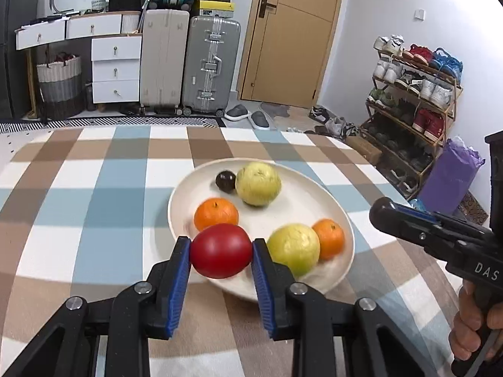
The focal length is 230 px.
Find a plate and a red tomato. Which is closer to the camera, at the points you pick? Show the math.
Plate: pixel (301, 201), depth: about 28.9 cm
Red tomato: pixel (222, 249), depth: about 10.7 cm
Depths: 10.7 < 28.9
Answer: red tomato
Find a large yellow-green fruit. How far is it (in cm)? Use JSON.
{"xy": [293, 246], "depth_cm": 17.5}
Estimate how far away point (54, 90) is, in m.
1.322
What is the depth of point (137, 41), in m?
1.344
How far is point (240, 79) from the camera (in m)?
2.323
